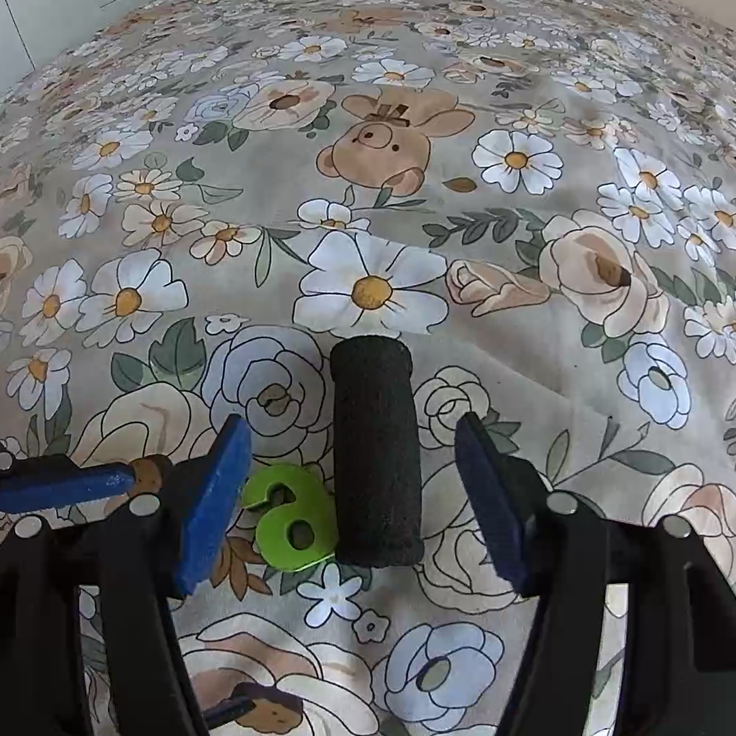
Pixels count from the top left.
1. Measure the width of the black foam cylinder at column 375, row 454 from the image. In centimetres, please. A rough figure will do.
3 cm
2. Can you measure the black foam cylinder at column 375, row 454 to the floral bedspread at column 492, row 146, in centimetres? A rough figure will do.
23 cm
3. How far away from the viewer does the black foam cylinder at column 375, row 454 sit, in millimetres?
137 mm
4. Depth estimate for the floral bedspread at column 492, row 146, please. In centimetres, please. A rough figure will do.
27 cm
